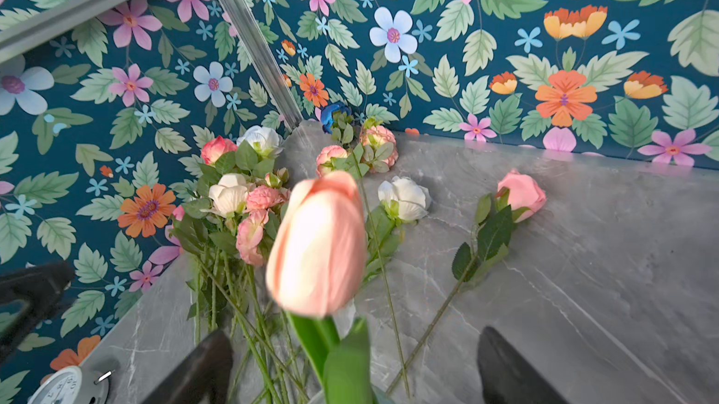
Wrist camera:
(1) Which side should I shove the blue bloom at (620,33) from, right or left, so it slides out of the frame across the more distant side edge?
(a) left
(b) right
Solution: (b) right
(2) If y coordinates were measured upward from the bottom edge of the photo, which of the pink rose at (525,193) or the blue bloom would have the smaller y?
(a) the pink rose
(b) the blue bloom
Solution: (a) the pink rose
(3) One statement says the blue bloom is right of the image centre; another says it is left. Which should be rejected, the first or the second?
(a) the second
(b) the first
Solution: (a) the second
